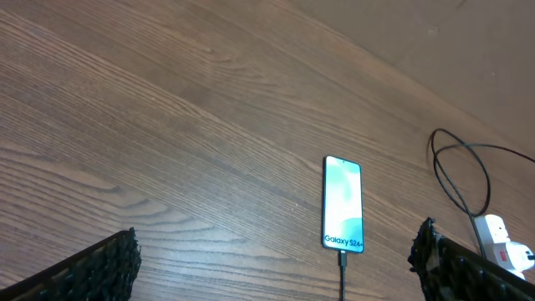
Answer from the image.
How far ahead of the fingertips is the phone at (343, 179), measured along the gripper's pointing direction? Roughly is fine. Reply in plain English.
The forward distance from the fingertips along the approach axis to the phone at (343, 179) is 33 centimeters.

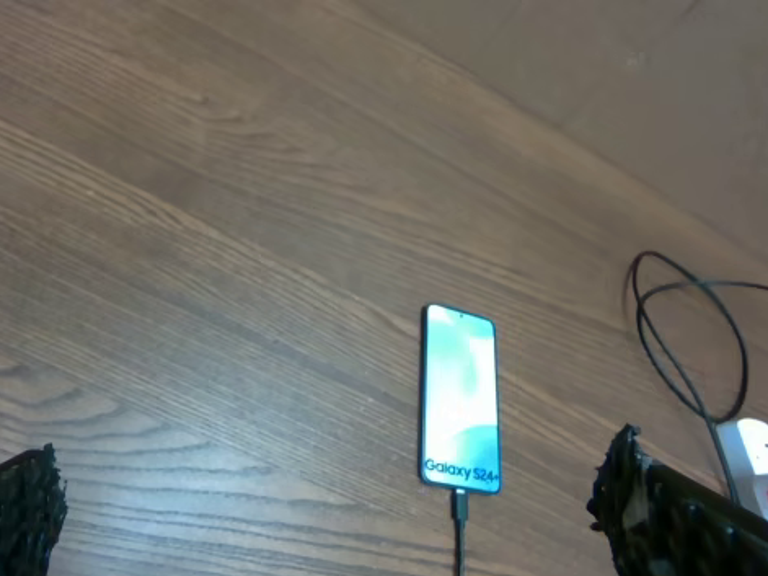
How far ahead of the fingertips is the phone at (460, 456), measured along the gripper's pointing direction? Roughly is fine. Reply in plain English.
The forward distance from the fingertips along the approach axis to the phone at (460, 456) is 26 centimeters.

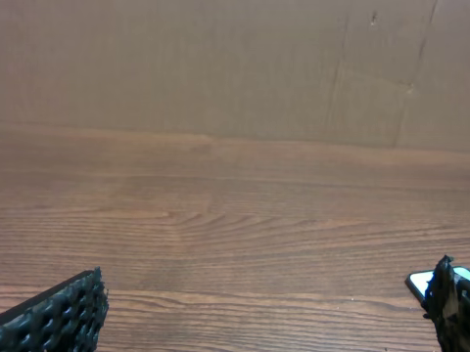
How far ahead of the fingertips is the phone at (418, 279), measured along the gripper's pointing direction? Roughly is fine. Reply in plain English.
The forward distance from the fingertips along the approach axis to the phone at (418, 279) is 17 centimeters.

